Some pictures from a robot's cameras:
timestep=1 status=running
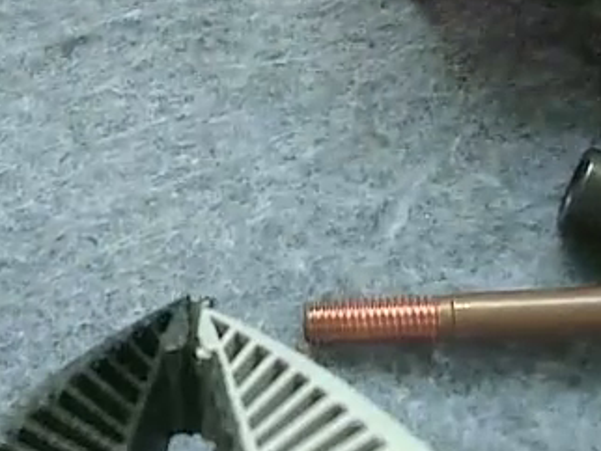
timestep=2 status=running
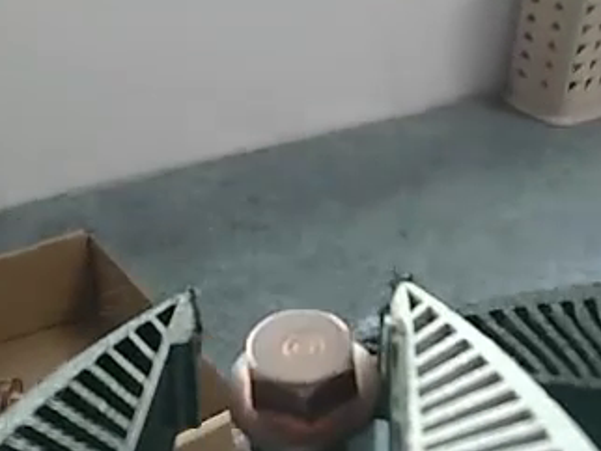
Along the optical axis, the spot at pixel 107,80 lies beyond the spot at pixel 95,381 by 41.8 centimeters.
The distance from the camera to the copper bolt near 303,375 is 11.3 centimeters.
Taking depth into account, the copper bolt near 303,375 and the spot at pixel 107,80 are 44.6 centimeters apart.
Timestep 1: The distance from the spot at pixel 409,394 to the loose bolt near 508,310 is 2.6 centimeters.
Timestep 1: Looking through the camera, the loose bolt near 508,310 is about 16.7 centimeters away.
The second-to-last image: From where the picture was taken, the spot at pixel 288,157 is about 18.9 centimeters away.
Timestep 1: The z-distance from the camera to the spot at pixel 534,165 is 18.5 centimeters.
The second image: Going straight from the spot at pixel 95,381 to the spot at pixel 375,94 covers 57.0 centimeters.
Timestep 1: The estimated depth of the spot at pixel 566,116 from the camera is 18.9 centimeters.
